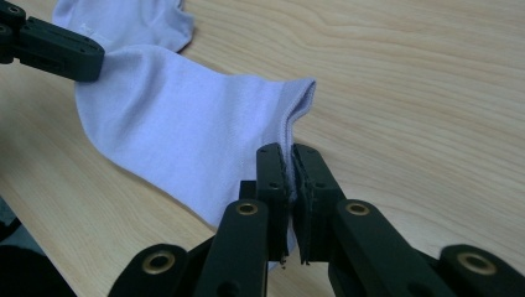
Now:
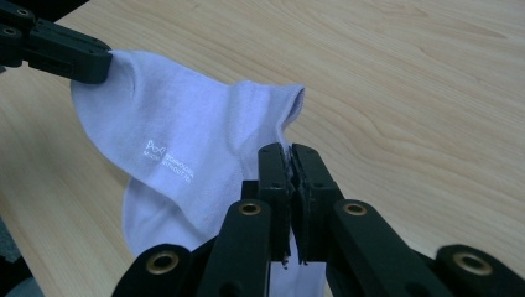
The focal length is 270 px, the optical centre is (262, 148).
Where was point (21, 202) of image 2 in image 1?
out of view
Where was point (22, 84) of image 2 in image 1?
out of view
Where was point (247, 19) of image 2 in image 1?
out of view
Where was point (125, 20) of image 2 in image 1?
out of view
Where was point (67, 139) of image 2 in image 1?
[26, 80]
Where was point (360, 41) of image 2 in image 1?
out of view
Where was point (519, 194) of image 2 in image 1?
[460, 52]
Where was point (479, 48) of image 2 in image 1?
out of view
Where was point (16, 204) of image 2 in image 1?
out of view
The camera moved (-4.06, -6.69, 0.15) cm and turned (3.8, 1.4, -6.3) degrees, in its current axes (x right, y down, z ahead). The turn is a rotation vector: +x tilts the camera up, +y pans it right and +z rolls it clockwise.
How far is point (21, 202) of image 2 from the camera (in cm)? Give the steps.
Match in image 1: out of view, so can't triangulate
Estimated depth ≈ 23.3 cm
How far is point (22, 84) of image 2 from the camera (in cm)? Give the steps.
Match in image 1: out of view, so can't triangulate
Estimated depth ≈ 31.8 cm
